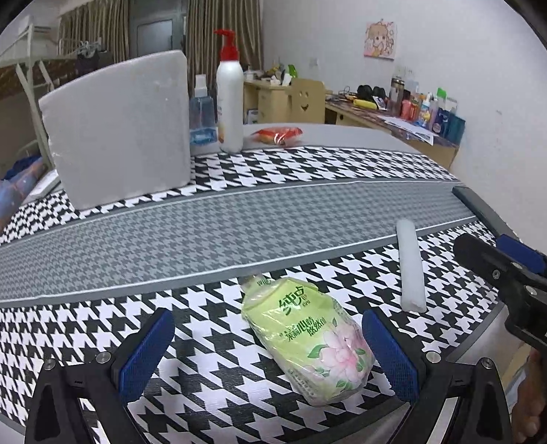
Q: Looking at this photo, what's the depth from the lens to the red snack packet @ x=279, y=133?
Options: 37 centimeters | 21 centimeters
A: 37 centimeters
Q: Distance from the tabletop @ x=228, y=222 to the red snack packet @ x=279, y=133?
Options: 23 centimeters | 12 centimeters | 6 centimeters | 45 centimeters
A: 23 centimeters
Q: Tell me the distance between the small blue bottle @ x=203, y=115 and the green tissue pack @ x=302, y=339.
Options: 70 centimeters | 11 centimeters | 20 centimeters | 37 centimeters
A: 37 centimeters
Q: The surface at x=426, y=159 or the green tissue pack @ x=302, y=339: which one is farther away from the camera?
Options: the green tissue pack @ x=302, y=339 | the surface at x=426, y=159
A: the surface at x=426, y=159
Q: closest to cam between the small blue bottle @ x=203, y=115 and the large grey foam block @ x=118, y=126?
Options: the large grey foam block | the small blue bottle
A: the large grey foam block
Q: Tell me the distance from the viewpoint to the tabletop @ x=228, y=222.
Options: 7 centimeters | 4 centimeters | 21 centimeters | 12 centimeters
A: 21 centimeters
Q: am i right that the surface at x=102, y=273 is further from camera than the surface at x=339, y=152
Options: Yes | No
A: No
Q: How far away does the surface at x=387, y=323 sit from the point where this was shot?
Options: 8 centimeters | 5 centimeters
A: 8 centimeters
